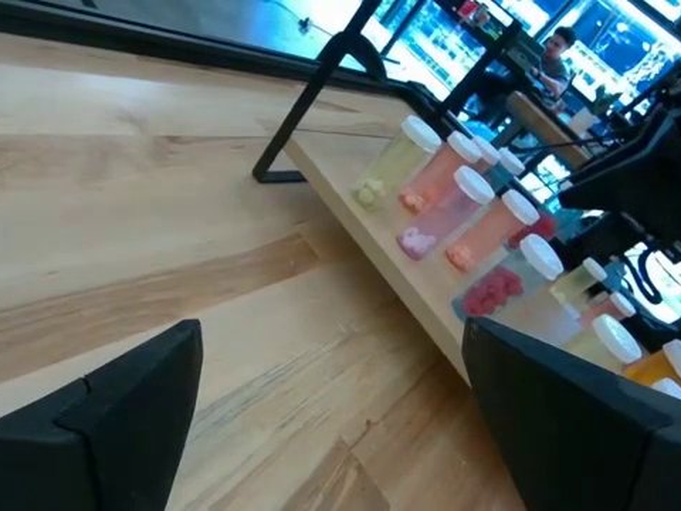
Would the pink bottle located at (467,196) be to the left of the fingers in this picture?
A. No
B. Yes
Answer: A
is the robot's hand on the left or right of the white cap located at (544,260) in this shot?
A. left
B. right
Answer: A
